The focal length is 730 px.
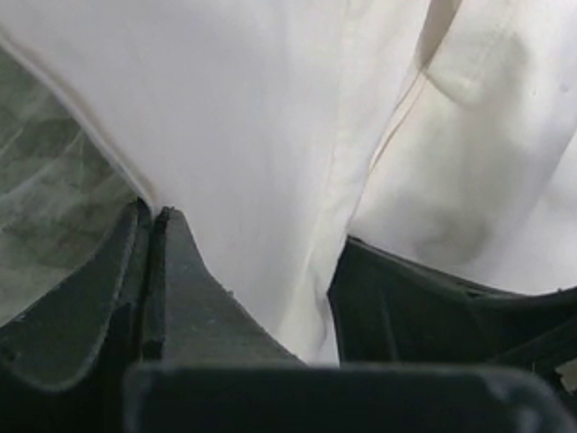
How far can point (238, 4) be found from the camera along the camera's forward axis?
0.246 m

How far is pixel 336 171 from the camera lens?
287mm

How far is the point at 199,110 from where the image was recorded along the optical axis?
0.821ft

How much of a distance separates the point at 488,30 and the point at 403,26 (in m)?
0.032

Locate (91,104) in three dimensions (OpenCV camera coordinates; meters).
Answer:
(-0.064, -0.036, 0.228)

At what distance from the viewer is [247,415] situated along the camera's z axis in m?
0.033

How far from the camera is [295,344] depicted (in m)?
0.309

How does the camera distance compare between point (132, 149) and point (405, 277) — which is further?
point (405, 277)

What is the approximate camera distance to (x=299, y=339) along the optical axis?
1.013ft

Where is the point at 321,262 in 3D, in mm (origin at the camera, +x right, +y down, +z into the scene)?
(13, 18, 298)

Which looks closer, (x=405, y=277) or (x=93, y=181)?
(x=93, y=181)

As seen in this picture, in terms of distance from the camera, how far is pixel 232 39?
0.818ft

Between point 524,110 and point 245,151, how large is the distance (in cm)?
11.3

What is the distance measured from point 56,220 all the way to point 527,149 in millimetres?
187

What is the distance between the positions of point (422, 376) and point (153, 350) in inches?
1.96

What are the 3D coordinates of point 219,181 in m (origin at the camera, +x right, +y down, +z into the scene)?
(-0.025, -0.013, 0.260)

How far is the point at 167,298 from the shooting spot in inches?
3.77

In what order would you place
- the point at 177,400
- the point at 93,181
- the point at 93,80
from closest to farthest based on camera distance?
1. the point at 177,400
2. the point at 93,80
3. the point at 93,181

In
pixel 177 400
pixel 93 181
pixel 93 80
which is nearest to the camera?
pixel 177 400

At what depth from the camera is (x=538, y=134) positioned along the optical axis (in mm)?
301

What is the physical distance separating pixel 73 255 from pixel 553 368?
156 mm

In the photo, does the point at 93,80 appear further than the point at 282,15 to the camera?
No

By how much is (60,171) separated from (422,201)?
0.516 ft
